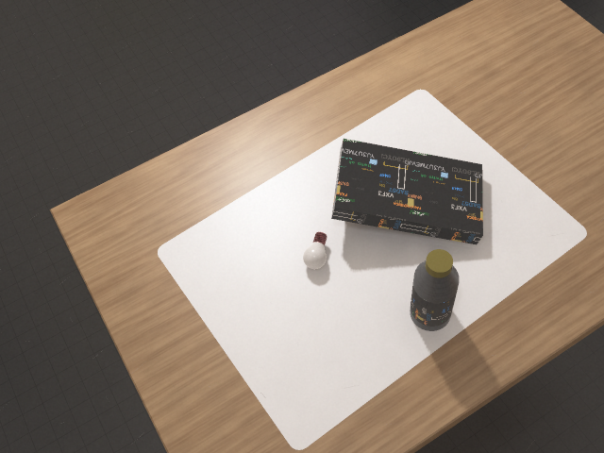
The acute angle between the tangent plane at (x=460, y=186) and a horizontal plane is 12 deg.
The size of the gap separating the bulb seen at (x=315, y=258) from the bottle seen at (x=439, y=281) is 5 inches.
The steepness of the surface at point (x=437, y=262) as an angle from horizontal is 0 deg.
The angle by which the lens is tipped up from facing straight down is 33 deg.
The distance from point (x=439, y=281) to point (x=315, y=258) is 7 inches.
